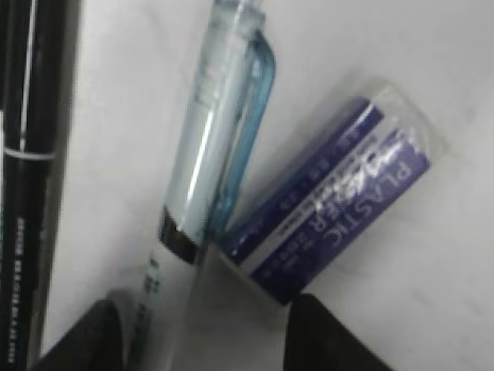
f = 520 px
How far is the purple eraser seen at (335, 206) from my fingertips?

My estimate: 4.3cm.

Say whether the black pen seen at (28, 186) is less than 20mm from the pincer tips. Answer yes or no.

no

